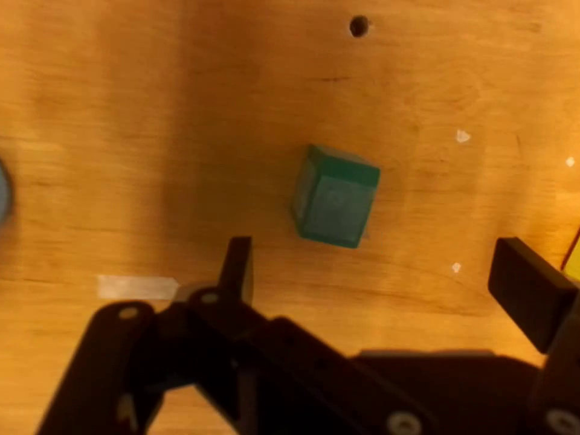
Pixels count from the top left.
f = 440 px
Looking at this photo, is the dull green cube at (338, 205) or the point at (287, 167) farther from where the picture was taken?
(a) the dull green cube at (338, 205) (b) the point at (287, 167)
(b)
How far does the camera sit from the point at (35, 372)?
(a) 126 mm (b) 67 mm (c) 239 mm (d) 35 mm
(c)
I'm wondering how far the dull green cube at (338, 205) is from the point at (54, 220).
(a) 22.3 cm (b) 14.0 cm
(b)
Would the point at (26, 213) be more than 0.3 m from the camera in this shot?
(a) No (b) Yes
(a)
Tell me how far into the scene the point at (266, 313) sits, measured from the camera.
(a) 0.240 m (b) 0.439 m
(a)
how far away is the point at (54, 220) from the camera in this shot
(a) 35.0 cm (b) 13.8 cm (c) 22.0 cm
(c)
